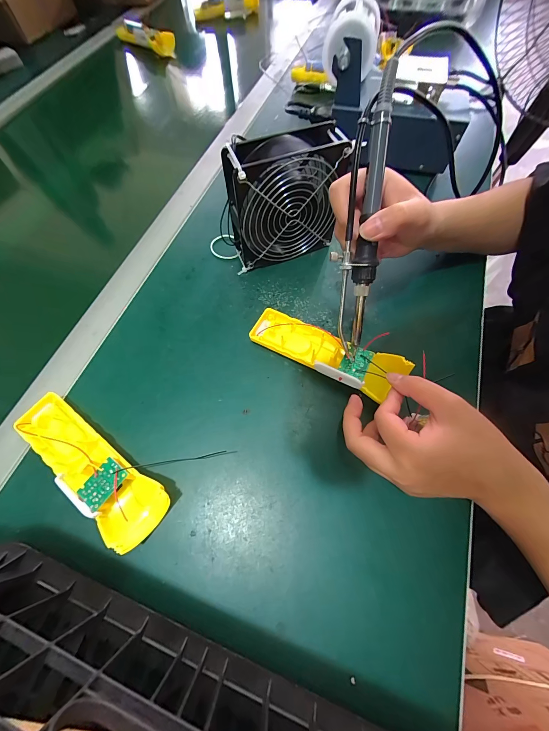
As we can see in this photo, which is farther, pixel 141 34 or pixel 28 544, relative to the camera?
pixel 141 34

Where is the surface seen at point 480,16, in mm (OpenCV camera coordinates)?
(415, -703, 551)

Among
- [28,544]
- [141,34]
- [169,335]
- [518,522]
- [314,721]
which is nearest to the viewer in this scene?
[314,721]

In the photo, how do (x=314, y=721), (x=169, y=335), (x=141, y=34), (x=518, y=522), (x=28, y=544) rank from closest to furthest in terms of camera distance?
(x=314, y=721)
(x=518, y=522)
(x=28, y=544)
(x=169, y=335)
(x=141, y=34)

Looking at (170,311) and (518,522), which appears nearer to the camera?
(518,522)

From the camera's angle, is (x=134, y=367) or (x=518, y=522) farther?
(x=134, y=367)

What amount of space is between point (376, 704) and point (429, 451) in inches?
6.91

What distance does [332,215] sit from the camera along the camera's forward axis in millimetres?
319

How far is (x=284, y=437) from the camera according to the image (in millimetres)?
268

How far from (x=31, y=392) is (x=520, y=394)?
0.504 metres

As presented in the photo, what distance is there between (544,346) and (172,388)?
0.376m

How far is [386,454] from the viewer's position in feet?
0.716

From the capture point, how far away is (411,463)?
0.653 ft

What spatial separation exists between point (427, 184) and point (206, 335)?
395mm

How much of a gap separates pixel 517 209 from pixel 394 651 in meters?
0.428

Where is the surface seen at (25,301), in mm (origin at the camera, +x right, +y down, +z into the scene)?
(-548, -140, 603)

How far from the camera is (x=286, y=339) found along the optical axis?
0.298m

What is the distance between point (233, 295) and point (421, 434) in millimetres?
248

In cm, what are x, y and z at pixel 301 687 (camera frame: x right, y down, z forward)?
(1.9, 22.4, 19.0)

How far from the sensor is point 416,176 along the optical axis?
15.95 inches

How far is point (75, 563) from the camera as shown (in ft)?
0.719

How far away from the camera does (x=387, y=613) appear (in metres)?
0.214

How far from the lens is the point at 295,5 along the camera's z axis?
794 millimetres
